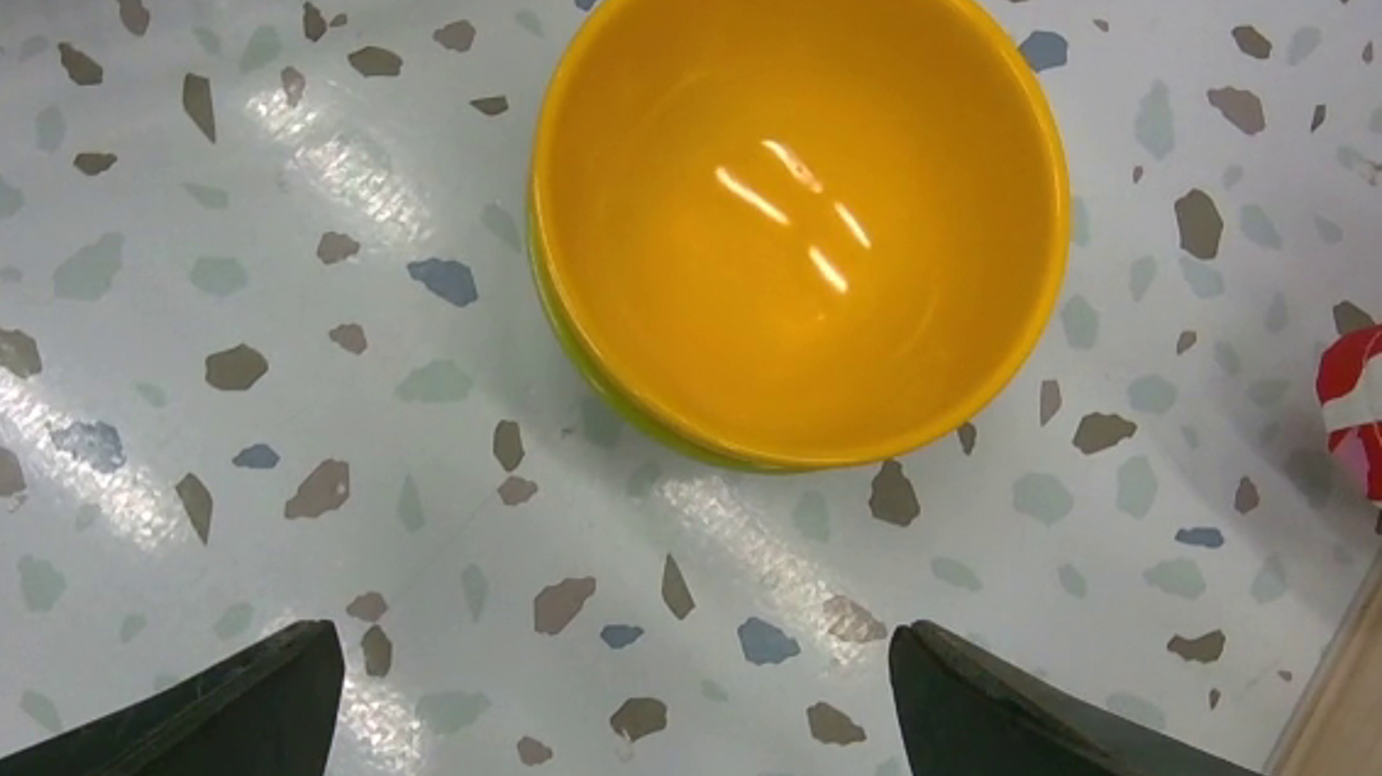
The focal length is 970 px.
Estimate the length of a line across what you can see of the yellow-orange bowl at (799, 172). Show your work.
Real size ≈ 10.9 cm
Edge pixels: (531, 200), (1068, 200)
Size in pixels = 1068 - 531 = 537 px
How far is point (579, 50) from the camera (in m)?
0.187
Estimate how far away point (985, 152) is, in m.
0.208
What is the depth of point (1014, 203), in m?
0.204
